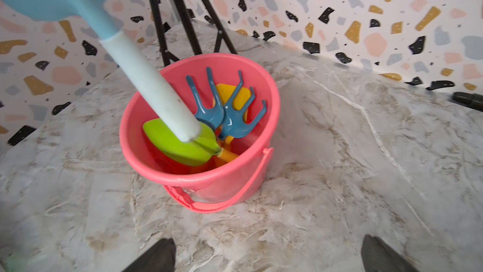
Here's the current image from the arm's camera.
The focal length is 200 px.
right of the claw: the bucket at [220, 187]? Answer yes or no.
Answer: no
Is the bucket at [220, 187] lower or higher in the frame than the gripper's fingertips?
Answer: higher
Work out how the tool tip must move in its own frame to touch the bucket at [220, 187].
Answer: 66 mm left, 84 mm down, 138 mm forward
